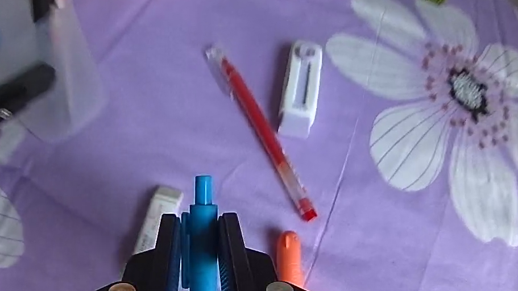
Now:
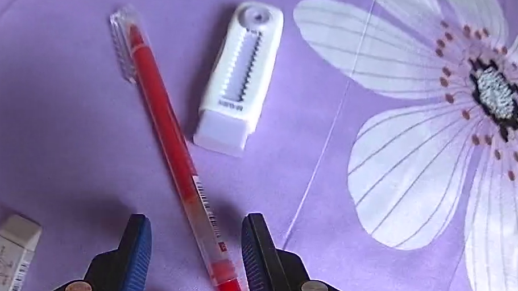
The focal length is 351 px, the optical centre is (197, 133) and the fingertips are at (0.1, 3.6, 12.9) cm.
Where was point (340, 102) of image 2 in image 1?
[361, 104]
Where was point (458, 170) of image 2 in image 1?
[441, 142]
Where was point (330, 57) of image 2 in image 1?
[352, 75]
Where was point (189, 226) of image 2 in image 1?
[282, 181]
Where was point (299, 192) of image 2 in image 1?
[342, 158]
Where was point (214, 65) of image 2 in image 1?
[284, 84]
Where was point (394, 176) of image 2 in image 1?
[398, 147]
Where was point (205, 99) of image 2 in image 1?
[283, 105]
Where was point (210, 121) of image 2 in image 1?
[287, 118]
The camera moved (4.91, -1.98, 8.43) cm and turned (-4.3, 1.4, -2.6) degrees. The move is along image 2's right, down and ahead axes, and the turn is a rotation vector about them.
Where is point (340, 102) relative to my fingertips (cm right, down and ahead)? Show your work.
Same point in image 1: (361, 104)
Lens distortion: too large to triangulate
Estimated depth ≈ 15.5 cm
Right of the camera ≈ 6.7 cm
Down from the camera ≈ -1.5 cm
Offset = (right, down, depth) - fingertips = (6.7, -1.5, 15.5) - (0.1, 3.6, 12.9) = (6.6, -5.1, 2.6) cm
Between the fingers? no
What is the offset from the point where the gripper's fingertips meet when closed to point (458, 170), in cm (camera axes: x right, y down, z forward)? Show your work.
Same point in image 1: (441, 142)
Lens distortion: noticeable, but triangulation still works here
Without the rotation = (441, 142) rotated by (4.3, -1.4, 2.6) degrees = (428, 126)
Parallax in y = 126 - 170 = -44 px
Pixels from centre = 126 - 133 = -7 px
Depth = (focal length × move down - pixels from centre × move ahead) / parallax = (351 × (-1.98) - (-7) × 8.43) / (-44) = (-694.98 - (-59.01)) / (-44) = -635.97 / (-44) = 14.5 cm
Right of the camera ≈ 13.6 cm
Down from the camera ≈ 1.9 cm
Offset = (right, down, depth) - fingertips = (13.6, 1.9, 14.5) - (0.1, 3.6, 12.9) = (13.5, -1.7, 1.6) cm
Between the fingers? no
